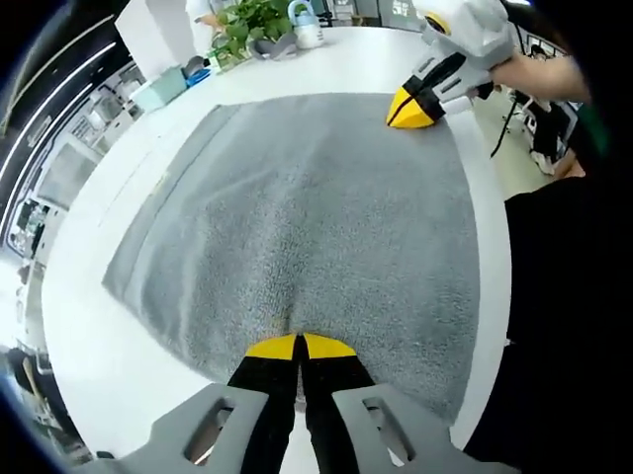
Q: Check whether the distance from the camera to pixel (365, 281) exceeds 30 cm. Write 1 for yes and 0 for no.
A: 0
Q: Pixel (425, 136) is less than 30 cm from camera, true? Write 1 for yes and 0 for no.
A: 1
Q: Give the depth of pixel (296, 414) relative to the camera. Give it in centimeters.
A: About 9.2 cm
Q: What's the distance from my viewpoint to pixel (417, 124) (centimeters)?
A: About 17.2 cm
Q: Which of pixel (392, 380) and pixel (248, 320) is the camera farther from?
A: Pixel (248, 320)
